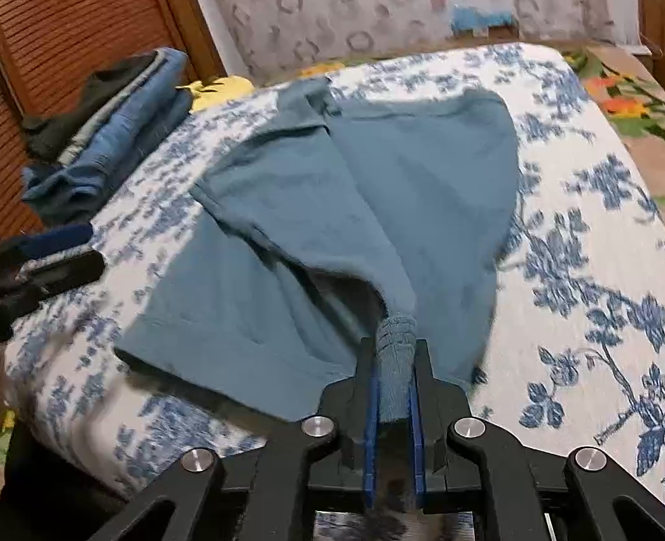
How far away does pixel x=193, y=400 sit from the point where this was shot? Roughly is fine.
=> about 19 cm
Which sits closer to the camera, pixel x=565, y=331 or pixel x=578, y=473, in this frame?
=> pixel x=578, y=473
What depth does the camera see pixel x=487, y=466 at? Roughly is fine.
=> about 7 cm
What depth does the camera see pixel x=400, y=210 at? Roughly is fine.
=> about 23 cm
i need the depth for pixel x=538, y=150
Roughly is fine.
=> about 25 cm
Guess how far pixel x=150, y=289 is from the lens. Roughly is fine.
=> about 27 cm
